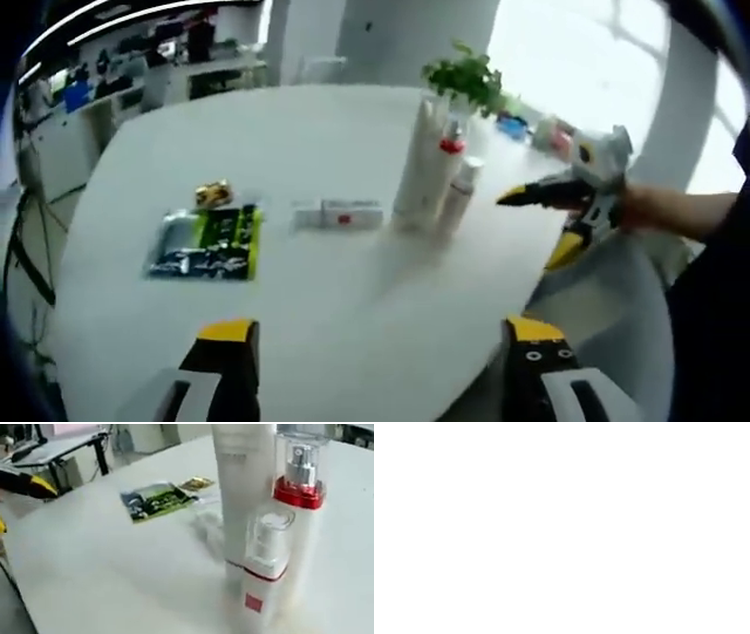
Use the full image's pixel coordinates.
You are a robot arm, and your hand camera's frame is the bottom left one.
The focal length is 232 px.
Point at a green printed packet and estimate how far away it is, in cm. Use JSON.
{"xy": [157, 499], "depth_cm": 46.1}
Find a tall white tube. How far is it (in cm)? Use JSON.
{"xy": [243, 476], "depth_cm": 17.5}
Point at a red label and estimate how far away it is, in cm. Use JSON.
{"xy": [254, 602], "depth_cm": 16.2}
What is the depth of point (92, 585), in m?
0.292
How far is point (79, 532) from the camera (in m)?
0.421
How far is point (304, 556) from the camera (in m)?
0.159
